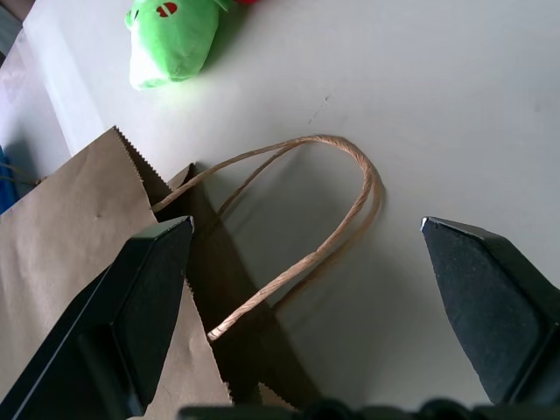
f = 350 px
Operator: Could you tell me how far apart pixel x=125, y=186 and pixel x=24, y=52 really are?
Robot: roughly 0.447 meters
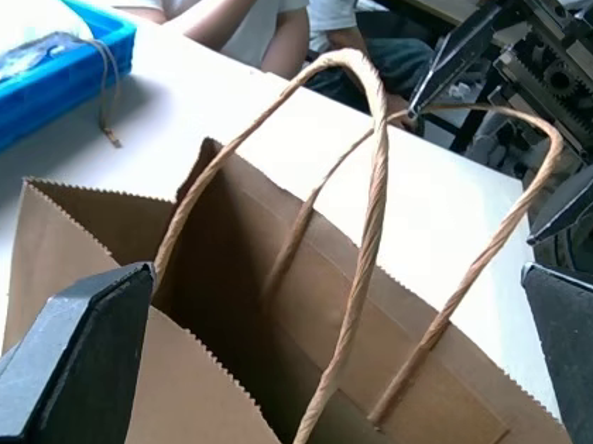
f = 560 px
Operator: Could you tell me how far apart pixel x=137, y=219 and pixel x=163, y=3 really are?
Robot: roughly 0.685 meters
